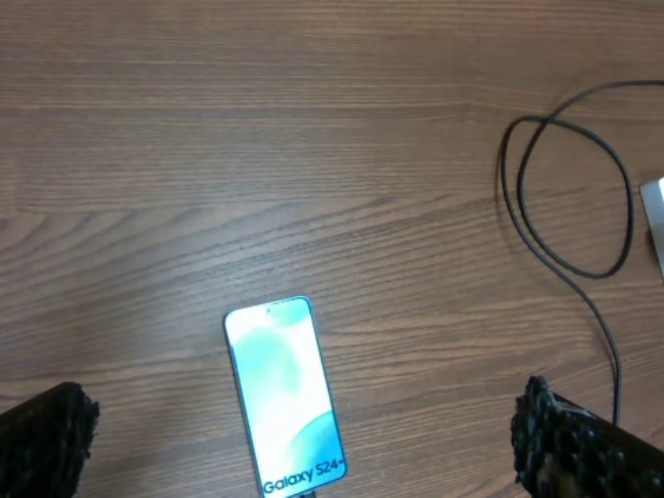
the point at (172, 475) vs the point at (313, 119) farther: The point at (313, 119).
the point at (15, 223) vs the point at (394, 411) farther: The point at (394, 411).
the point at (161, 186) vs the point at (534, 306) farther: The point at (534, 306).
